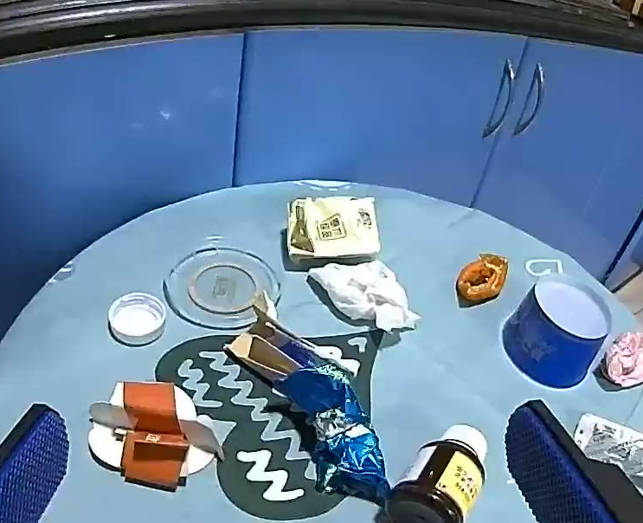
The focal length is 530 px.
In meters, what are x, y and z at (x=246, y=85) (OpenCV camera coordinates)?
(-0.065, -0.155, 0.451)

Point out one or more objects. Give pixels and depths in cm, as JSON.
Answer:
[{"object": "brown pill bottle", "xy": [439, 480], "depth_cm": 25.8}, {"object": "crumpled blue foil wrapper", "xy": [344, 436], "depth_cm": 28.8}, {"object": "white tissue wad", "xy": [365, 293], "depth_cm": 38.5}]

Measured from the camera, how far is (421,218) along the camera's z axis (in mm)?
511

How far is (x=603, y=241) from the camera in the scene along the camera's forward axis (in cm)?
115.6

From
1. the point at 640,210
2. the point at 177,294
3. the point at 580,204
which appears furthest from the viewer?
the point at 640,210

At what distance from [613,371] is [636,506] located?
0.34 m

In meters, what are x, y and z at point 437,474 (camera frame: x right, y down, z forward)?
(0.062, 0.111, 0.262)

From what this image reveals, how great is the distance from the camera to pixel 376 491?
0.28m

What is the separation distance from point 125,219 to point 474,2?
0.43 meters

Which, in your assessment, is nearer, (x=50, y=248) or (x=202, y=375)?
(x=202, y=375)

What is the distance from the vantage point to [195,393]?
32.4 centimetres

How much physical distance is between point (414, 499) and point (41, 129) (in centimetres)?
37.3

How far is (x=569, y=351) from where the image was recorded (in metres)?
0.35

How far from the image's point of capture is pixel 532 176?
79.2cm

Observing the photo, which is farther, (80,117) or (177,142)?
(177,142)

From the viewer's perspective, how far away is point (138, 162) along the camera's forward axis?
1.455 feet

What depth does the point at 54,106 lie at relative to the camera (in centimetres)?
36.8

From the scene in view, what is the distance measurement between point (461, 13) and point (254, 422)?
1.475 feet
